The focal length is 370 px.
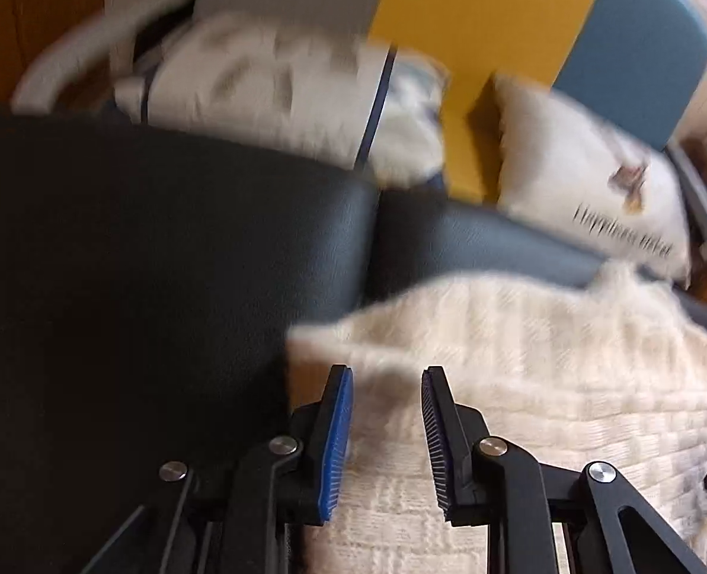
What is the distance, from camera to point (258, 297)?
0.186m

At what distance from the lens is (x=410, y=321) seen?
167 mm

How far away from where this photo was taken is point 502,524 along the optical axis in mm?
53

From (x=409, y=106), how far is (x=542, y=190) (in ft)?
0.809

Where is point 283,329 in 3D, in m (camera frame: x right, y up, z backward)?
(-0.035, -0.021, -0.180)

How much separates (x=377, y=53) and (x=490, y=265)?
0.459 m

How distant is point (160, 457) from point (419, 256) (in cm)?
18.4

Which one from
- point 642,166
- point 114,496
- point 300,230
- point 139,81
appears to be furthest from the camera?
point 642,166

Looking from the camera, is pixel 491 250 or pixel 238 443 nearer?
pixel 238 443

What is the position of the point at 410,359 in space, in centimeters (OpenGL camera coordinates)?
(2.3, -3.0, -14.8)

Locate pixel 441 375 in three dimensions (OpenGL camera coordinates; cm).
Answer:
(2.8, -2.8, -11.2)

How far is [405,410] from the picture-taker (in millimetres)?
133

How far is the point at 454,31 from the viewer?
538mm

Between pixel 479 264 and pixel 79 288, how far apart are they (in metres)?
0.248

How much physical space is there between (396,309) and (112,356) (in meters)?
0.145

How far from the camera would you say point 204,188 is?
0.213 m

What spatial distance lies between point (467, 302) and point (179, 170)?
0.199 metres

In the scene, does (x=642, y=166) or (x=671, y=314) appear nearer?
(x=671, y=314)

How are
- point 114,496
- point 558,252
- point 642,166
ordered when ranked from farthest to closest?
point 642,166, point 558,252, point 114,496

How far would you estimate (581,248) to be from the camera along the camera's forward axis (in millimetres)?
269

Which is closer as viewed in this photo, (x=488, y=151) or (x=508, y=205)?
(x=508, y=205)

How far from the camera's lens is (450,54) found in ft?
1.884

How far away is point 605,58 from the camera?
498 mm
